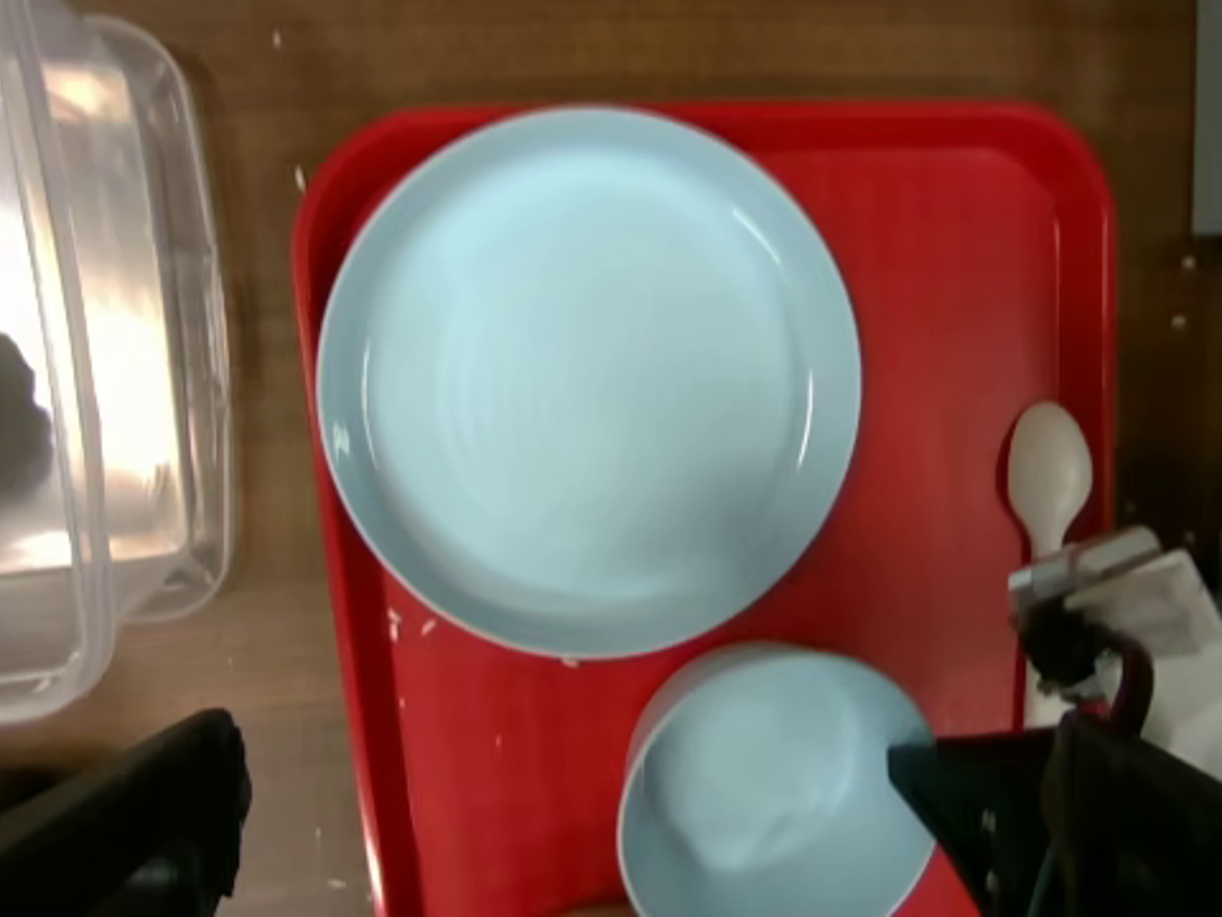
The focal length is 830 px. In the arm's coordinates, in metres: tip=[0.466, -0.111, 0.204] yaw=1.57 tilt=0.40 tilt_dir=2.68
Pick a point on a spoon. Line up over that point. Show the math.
Spoon: pixel (1052, 472)
Where the gripper would land: (542, 499)
Gap right in the image ≈ 0.205 m
Gap up in the image ≈ 0.008 m
Image right, in the arm's axes = (cos(yaw), sin(yaw)) = (cos(1.57), sin(1.57)) = (0.001, 1.000)
Image up, in the arm's axes = (-sin(yaw), cos(yaw)) = (-1.000, 0.001)
Move = gap right × image right + gap up × image up = 0.205 × (0.001, 1.000) + 0.008 × (-1.000, 0.001) = (-0.008, 0.205) m
Goal = tip + move = (0.466, -0.111) + (-0.008, 0.205) = (0.458, 0.094) m
Distance to move = √((-0.008)² + 0.205²) = 0.205 m
Lined up already (within 0.02 m)? 0.205 ≥ 0.02, so no
